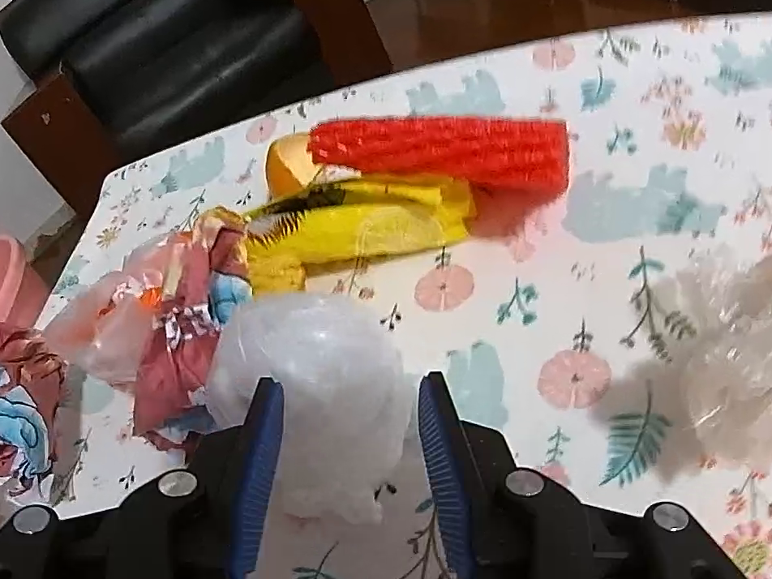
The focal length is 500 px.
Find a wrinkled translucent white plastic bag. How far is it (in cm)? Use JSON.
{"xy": [349, 398], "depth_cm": 12.7}
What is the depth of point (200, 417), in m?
0.159
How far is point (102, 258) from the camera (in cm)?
31.2
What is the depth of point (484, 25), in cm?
137.8
